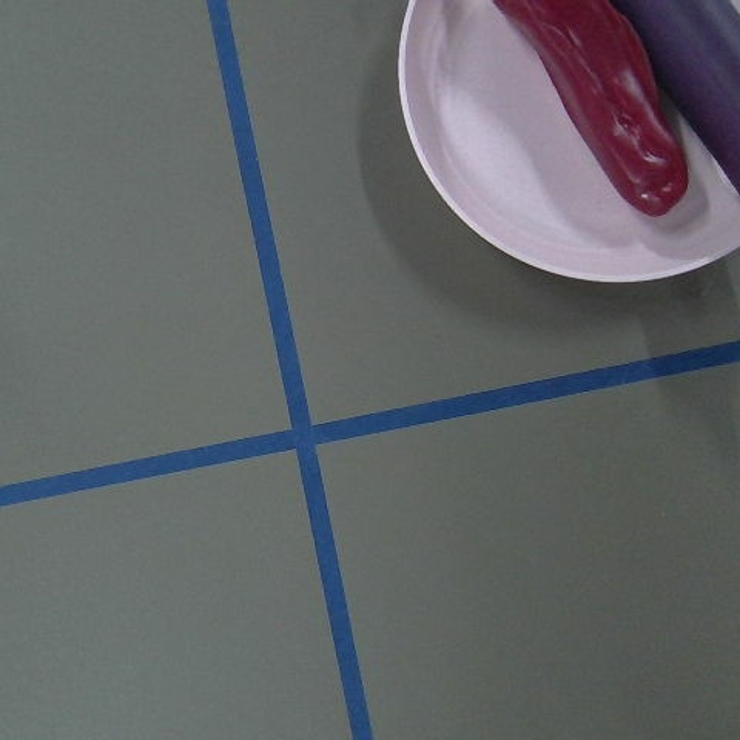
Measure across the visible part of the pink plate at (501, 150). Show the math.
Real size ≈ 16.8 cm
Edges: (399, 64), (713, 261)
Size in pixels = sqrt((713 - 399)^2 + (261 - 64)^2) = 371 px
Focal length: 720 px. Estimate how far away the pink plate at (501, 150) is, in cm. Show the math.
Distance from the camera = focal length * real size / size in pixels = 720 * 16.8 / 371 = 32.6 cm
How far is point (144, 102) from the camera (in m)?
0.367
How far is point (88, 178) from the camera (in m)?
0.368
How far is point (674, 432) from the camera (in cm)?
35.3
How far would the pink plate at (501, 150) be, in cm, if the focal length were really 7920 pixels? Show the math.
Distance from the camera = focal length * real size / size in pixels = 7920 * 16.8 / 371 = 358.6 cm
